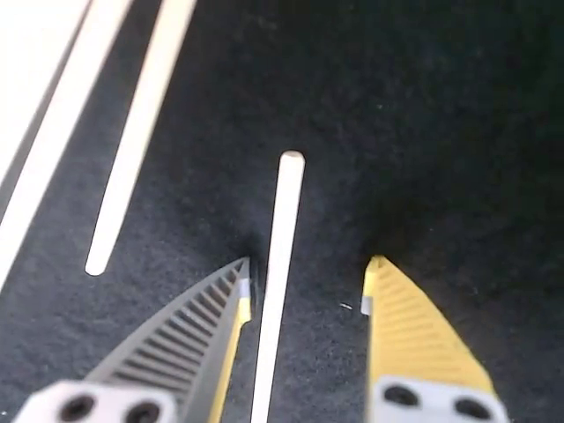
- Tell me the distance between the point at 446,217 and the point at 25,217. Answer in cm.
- 11.1 cm.
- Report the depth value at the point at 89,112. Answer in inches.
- 3.6 in.
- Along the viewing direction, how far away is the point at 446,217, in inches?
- 4.3 in.
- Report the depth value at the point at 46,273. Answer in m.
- 0.113 m.
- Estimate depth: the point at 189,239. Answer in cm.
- 10.8 cm.
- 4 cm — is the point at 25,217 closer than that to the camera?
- No.
